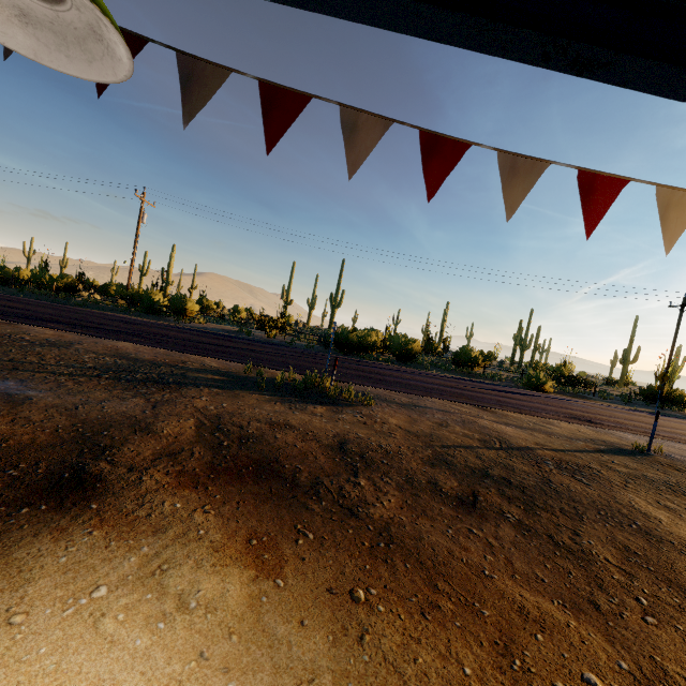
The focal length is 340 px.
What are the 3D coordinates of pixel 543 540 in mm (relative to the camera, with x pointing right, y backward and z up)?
(2271, -3875, -2234)

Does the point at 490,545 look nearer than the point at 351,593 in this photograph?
No

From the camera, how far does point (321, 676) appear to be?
6.40 ft

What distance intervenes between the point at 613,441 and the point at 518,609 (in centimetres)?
899

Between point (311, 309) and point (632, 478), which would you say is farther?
point (311, 309)

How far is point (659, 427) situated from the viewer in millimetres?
13672

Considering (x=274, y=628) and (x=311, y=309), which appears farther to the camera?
(x=311, y=309)

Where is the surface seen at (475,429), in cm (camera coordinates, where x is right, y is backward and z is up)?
(304, -787, -198)

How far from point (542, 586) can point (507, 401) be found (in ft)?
34.7

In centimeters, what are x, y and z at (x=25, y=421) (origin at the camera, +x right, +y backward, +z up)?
(-395, -426, -98)

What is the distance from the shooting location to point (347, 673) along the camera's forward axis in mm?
1999

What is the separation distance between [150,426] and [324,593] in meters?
3.41

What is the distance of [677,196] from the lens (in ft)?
6.97

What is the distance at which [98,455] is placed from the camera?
377 centimetres

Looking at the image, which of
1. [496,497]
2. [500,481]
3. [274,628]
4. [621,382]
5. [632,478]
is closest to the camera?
[274,628]

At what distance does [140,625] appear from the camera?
6.67ft

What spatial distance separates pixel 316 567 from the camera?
2768 mm

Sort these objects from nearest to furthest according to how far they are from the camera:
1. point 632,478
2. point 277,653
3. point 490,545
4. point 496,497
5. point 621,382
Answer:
point 277,653
point 490,545
point 496,497
point 632,478
point 621,382

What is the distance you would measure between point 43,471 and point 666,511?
26.9ft

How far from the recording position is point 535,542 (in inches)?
150

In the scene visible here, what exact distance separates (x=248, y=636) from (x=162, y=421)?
354 cm

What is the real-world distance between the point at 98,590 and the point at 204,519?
2.95 ft

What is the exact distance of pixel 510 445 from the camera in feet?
23.5
